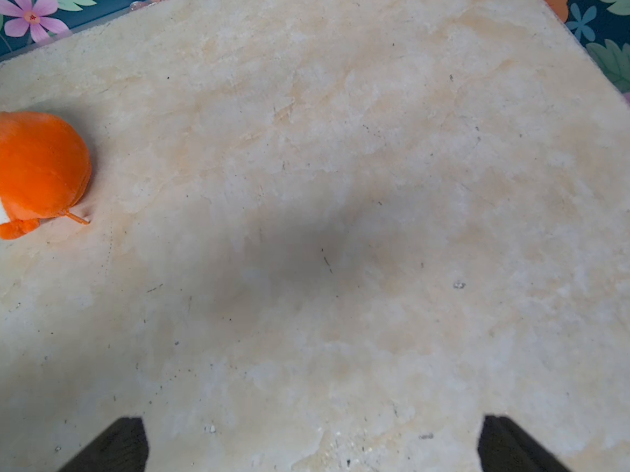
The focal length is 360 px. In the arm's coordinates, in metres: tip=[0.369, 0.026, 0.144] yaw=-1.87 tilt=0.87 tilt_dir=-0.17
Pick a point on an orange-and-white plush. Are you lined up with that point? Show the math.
Orange-and-white plush: at (7, 164)
Spot straight below the gripper: (328, 417)
Gap right in the image ~ -0.207 m
Gap up in the image ~ 0.141 m
Image right, in the arm's axes = (cos(yaw), sin(yaw)) = (cos(-1.87), sin(-1.87)) = (-0.295, -0.956)
Image up, in the arm's axes = (-sin(yaw), cos(yaw)) = (0.956, -0.295)
Move = gap right * image right + gap up * image up = -0.207 * (-0.295, -0.956) + 0.141 * (0.956, -0.295) = (0.196, 0.156) m
Goal = tip + move = (0.369, 0.026) + (0.196, 0.156) = (0.565, 0.182) m
Length of the move = sqrt(0.196**2 + 0.156**2) = 0.251 m
Lined up (within 0.02 m)? 0.251 >= 0.02, so no
